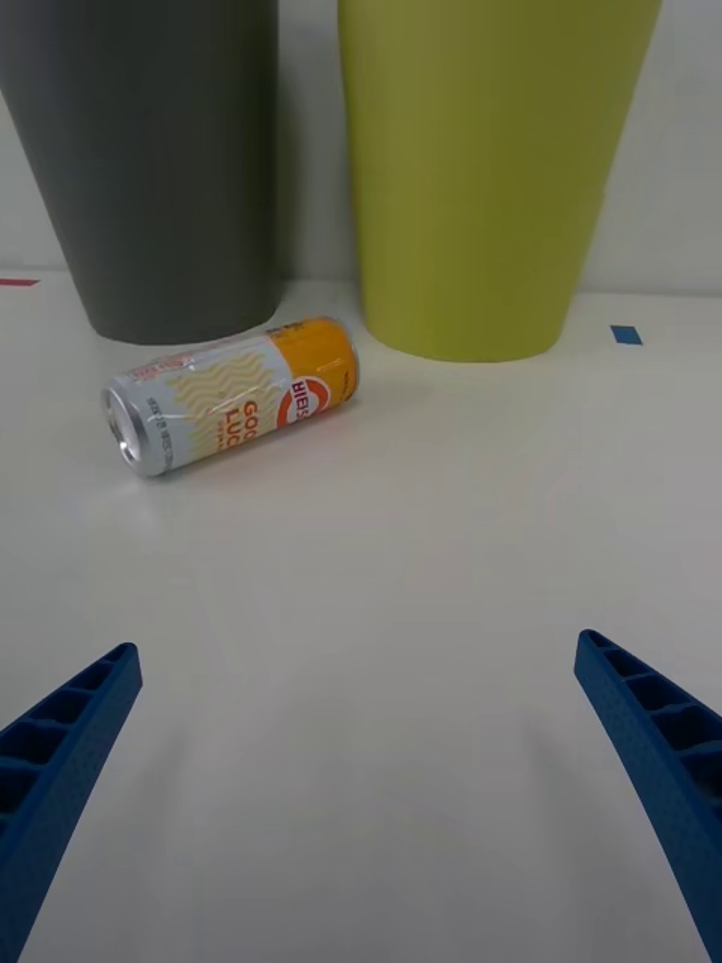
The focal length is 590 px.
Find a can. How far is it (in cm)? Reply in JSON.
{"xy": [161, 416], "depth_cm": 27.8}
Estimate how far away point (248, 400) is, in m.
0.303
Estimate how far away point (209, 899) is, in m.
0.153
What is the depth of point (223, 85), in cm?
36.1
